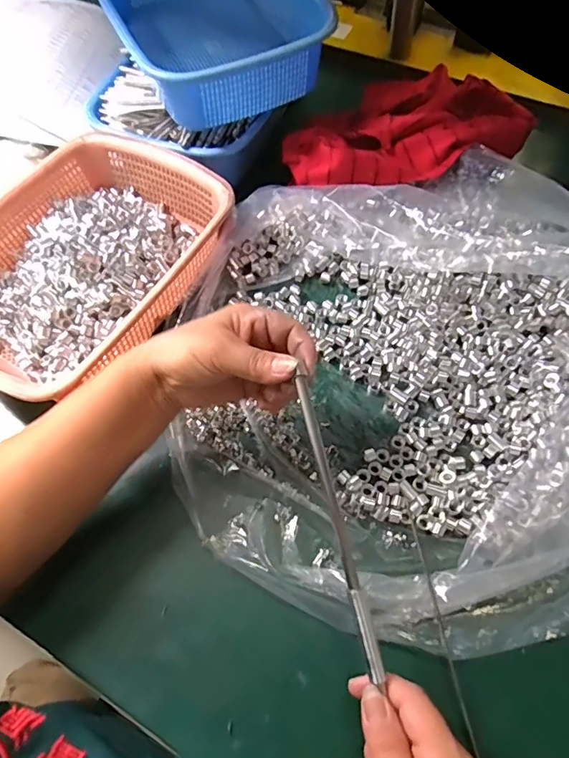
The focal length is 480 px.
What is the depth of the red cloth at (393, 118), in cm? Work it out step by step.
Opposite edges: (284, 163), (520, 104)
Physical size ~ 27.6 cm
Apparent size = sqrt((520 - 284)**2 + (163 - 104)**2) = 243 px
Distance = focal length * physical size / apparent size = 480 * 27.6 / 243 = 54.5 cm
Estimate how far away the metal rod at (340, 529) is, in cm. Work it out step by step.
Opposite edges: (299, 365), (382, 692)
Physical size ~ 22.6 cm
Apparent size = sqrt((382 - 299)**2 + (692 - 365)**2) = 337 px
Distance = focal length * physical size / apparent size = 480 * 22.6 / 337 = 32.2 cm
